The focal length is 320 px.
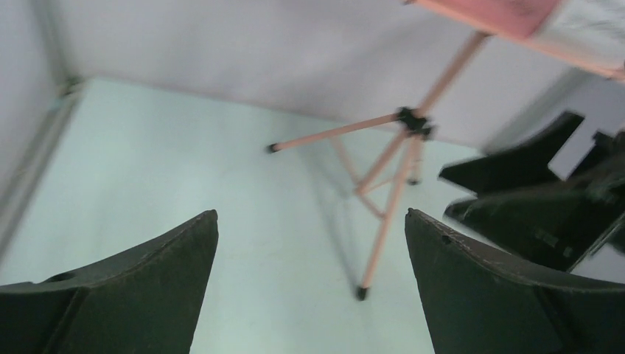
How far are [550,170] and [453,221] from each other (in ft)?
0.419

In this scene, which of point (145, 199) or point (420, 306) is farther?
point (420, 306)

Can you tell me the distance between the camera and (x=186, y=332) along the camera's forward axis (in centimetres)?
11.3

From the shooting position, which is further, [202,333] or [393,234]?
[393,234]

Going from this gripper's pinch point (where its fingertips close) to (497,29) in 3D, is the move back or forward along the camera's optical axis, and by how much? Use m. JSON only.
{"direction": "forward", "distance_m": 0.197}

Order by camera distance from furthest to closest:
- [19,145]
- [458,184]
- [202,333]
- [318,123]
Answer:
[318,123]
[19,145]
[202,333]
[458,184]

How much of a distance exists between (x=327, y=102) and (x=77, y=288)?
79.6 cm

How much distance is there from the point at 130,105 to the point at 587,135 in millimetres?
1107

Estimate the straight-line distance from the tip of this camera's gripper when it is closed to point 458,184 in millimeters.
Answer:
210

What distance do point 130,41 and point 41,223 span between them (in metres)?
0.383

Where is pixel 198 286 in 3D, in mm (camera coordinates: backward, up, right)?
(-123, -43, -45)

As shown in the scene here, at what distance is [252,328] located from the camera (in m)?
0.485

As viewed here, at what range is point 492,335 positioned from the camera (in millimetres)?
77

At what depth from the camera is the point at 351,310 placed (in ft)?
1.836

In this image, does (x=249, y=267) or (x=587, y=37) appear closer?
(x=587, y=37)

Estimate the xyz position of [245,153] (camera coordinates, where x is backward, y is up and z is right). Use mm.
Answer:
(-688, 51, -151)

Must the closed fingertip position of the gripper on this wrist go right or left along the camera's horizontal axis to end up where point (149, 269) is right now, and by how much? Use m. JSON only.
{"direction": "left", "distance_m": 0.044}

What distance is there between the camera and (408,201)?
0.777 meters

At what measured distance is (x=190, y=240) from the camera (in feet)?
0.379

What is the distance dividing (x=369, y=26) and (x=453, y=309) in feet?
2.241

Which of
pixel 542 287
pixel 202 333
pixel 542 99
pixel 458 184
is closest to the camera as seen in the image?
pixel 542 287

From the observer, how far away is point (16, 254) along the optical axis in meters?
0.437

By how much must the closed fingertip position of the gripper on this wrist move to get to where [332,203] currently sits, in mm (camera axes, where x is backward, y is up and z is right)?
(-543, -37, 41)

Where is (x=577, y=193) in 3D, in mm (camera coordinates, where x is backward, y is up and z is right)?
(-191, -10, 160)

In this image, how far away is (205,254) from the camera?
132mm

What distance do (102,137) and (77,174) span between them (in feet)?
0.299

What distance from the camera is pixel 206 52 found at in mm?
673
